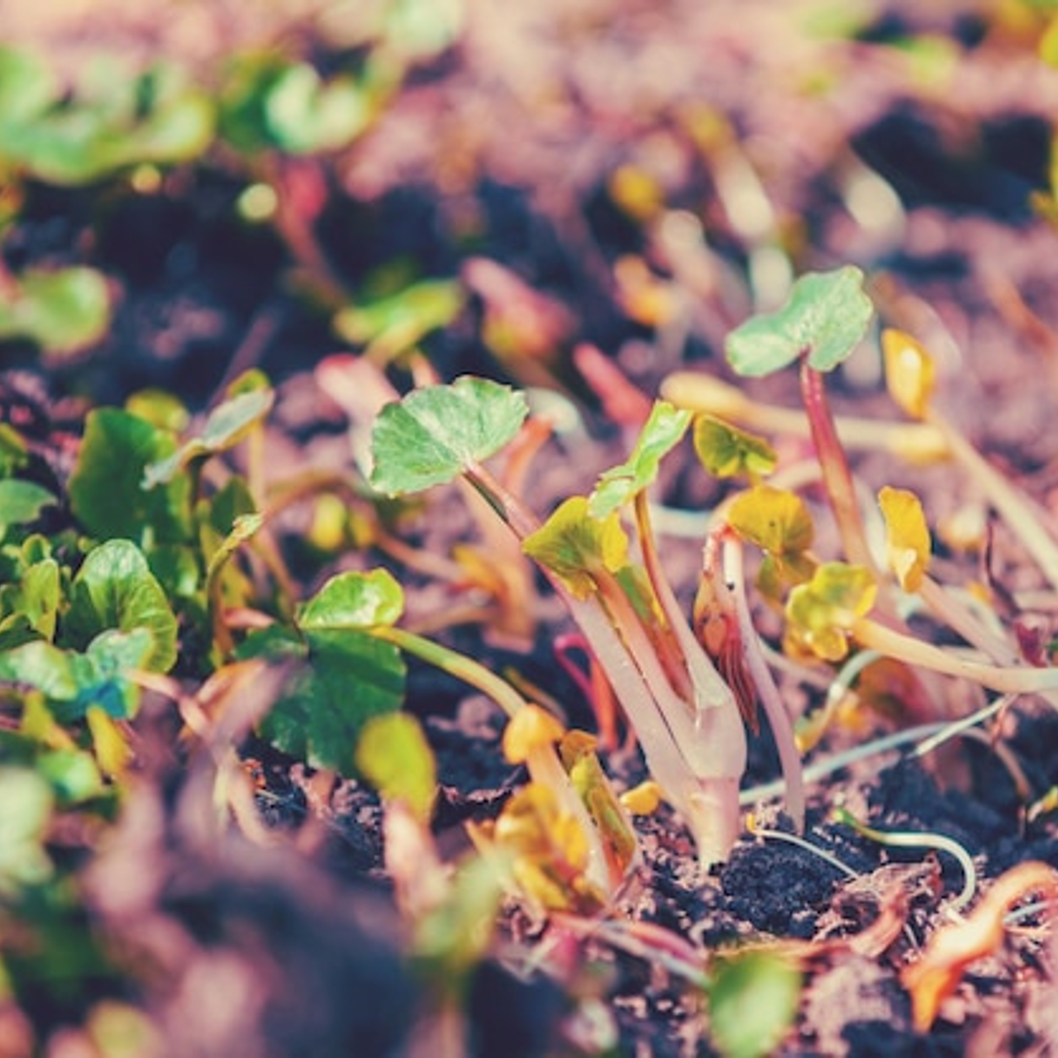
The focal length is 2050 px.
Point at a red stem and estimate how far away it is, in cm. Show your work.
Location: (833, 469)
Endpoints: (806, 365), (866, 568)
Apparent size = √((866 - 806)² + (568 - 365)²) = 212 px
Physical size ≈ 2.5 cm
Depth = focal length · physical size / apparent size = 2050 · 2.5 / 212 = 24.2 cm
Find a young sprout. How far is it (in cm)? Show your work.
Location: (593, 585)
Endpoints: (441, 388), (735, 839)
Apparent size = √((735 - 441)² + (839 - 388)²) = 538 px
Physical size ≈ 5.9 cm
Depth = focal length · physical size / apparent size = 2050 · 5.9 / 538 = 22.5 cm
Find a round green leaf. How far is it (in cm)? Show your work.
Location: (441, 434)
Endpoints: (370, 469), (522, 396)
Apparent size = √((522 - 370)² + (469 - 396)²) = 169 px
Physical size ≈ 1.9 cm
Depth = focal length · physical size / apparent size = 2050 · 1.9 / 169 = 23.0 cm
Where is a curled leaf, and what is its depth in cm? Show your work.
Location: (806, 325)
Endpoints: (730, 365), (864, 294)
Apparent size = √((864 - 730)² + (365 - 294)²) = 152 px
Physical size ≈ 1.7 cm
Depth = focal length · physical size / apparent size = 2050 · 1.7 / 152 = 22.9 cm
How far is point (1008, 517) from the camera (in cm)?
26.4
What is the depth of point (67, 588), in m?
0.23
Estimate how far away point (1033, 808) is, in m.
0.24
